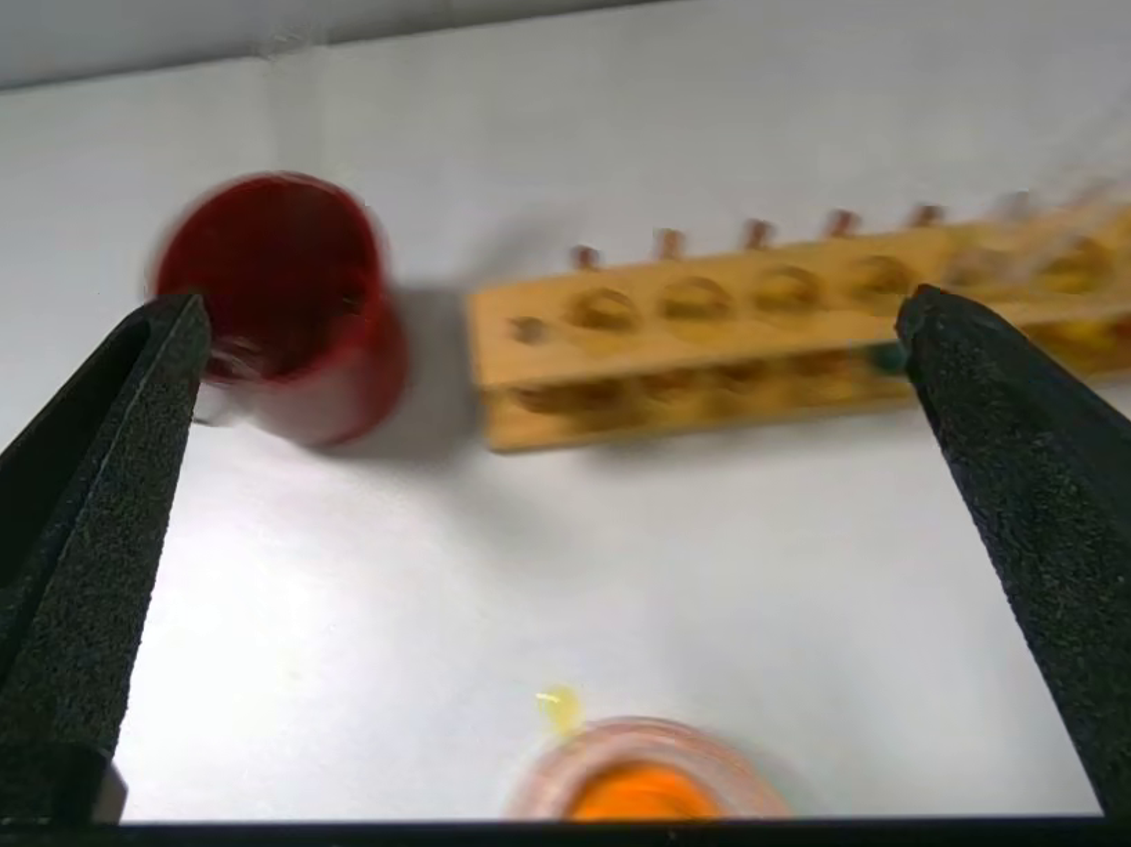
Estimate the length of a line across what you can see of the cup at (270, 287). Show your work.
True span: about 10.6 cm
Endpoints: (235, 181), (323, 446)
Span in the image = sqrt((323 - 235)^2 + (446 - 181)^2) = 279 px
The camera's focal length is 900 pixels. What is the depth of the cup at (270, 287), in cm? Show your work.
Distance = focal length * true span / span in the image = 900 * 10.6 / 279 = 34.2 cm
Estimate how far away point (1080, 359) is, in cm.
33.9
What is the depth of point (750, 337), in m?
0.277
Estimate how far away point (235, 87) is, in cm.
44.6
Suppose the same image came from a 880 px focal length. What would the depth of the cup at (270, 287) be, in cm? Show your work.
Distance = focal length * true span / span in the image = 880 * 10.6 / 279 = 33.4 cm
